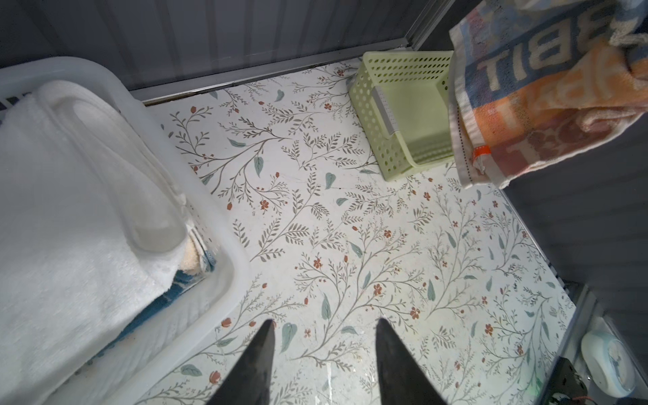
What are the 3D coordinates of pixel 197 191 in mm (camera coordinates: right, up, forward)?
(-119, 10, 214)

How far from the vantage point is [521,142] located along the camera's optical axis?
0.26 metres

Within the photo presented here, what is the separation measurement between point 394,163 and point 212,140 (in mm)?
294

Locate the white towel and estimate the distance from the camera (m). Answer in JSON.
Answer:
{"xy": [70, 210], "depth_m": 0.202}

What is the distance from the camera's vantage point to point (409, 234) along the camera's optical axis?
413 mm

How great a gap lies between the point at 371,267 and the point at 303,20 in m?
0.42

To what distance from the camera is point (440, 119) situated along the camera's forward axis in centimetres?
53.8

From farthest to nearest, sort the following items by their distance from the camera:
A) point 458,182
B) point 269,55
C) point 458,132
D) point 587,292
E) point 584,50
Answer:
1. point 587,292
2. point 458,182
3. point 269,55
4. point 458,132
5. point 584,50

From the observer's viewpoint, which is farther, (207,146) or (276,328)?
(207,146)

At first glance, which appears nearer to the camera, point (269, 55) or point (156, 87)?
point (156, 87)

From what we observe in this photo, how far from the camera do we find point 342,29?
18.59 inches

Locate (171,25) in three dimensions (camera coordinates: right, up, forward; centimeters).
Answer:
(-20.0, 21.7, 29.7)

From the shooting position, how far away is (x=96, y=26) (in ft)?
0.84

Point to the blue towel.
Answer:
(176,284)

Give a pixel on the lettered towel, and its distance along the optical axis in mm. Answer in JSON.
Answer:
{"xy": [547, 88], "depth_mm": 244}

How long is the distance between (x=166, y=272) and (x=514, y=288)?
0.60 m

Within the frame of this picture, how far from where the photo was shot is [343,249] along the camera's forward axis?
361 mm

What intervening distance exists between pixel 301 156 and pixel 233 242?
0.21m

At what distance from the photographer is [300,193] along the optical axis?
363 millimetres

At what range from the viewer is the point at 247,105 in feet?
1.24
